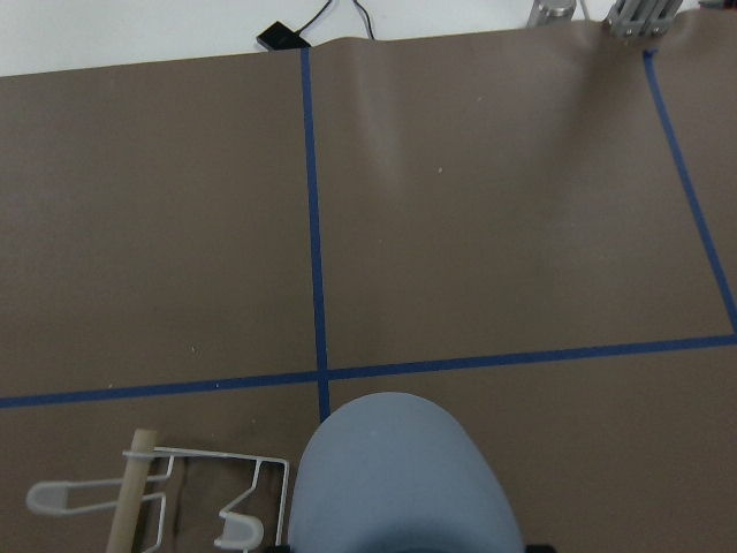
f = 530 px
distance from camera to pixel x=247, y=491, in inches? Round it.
19 inches.
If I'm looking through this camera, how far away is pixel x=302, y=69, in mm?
Roughly 630 millimetres.
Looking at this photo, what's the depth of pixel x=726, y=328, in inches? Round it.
That's 20 inches.
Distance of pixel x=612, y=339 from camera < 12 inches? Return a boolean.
False
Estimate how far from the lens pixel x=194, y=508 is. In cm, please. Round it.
I'd say 48 centimetres.
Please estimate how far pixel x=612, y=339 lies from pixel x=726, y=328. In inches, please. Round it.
~4 inches
